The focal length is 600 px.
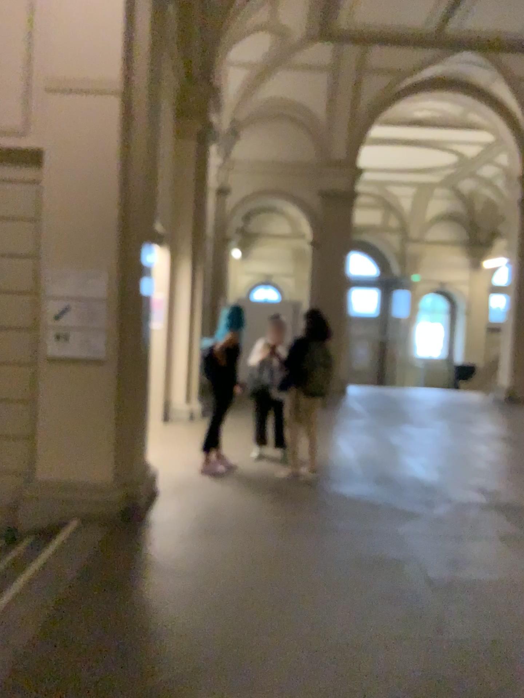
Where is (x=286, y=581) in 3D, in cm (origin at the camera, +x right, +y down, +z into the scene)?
(14, 137, 349)

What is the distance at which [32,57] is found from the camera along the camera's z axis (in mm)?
4289

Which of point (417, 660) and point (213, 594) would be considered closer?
point (417, 660)

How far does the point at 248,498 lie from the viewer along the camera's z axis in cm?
495

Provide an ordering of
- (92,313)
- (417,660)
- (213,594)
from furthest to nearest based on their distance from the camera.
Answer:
(92,313) → (213,594) → (417,660)

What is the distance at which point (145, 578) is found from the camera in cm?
343

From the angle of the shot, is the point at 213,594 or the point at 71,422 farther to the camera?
the point at 71,422

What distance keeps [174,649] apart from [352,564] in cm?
141

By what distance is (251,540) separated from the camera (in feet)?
13.4

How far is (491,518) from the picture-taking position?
4.68 metres

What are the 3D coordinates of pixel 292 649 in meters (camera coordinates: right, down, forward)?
(0.13, 1.40, 2.78)

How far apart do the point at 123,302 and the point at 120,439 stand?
41.3 inches

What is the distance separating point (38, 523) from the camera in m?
4.35

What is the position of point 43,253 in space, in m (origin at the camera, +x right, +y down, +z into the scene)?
(-1.60, -0.68, 4.35)

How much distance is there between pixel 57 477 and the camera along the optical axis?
4426 millimetres

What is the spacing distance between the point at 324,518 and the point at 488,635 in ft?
5.59

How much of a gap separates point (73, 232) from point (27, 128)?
846mm

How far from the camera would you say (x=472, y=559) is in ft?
12.9

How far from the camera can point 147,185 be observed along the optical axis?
4.69m

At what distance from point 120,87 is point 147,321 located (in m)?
1.74

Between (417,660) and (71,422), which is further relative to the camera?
(71,422)

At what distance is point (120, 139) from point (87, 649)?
3.34 m

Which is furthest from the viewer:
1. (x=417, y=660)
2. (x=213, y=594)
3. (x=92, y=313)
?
(x=92, y=313)
